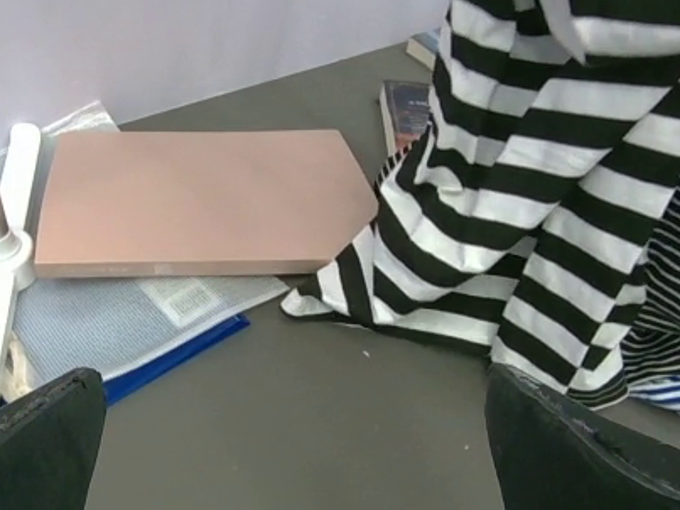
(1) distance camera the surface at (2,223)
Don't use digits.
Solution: fifty-one centimetres
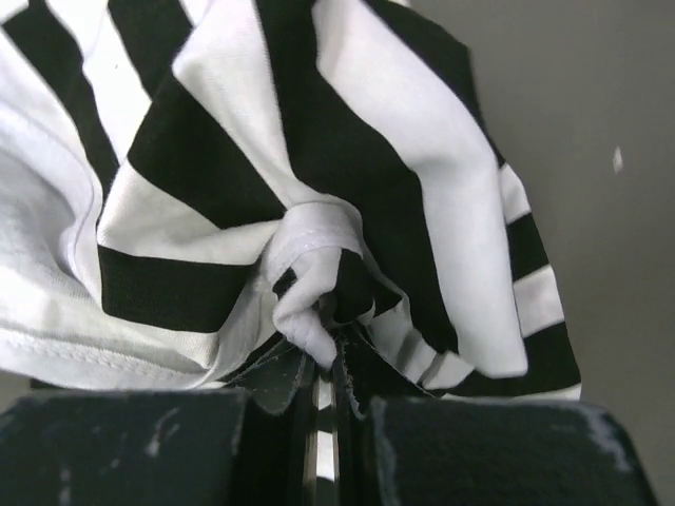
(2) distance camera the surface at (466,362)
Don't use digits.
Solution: thirteen centimetres
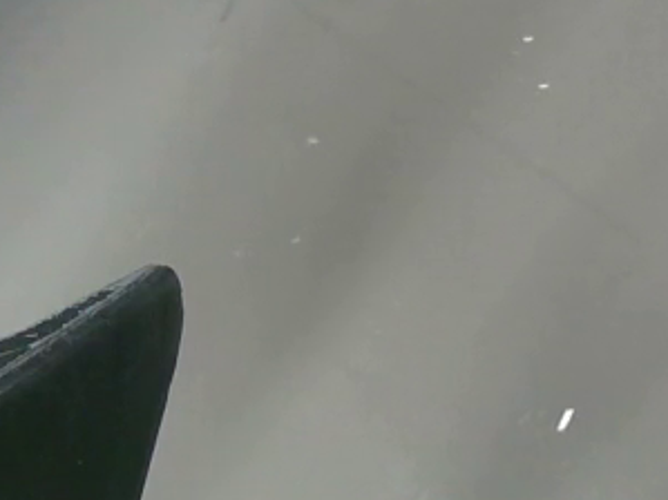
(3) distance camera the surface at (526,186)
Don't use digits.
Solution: thirty-two centimetres
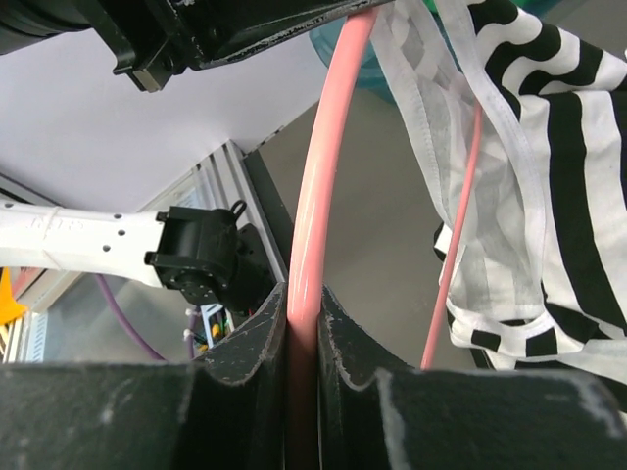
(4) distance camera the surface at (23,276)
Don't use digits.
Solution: sixty-six centimetres
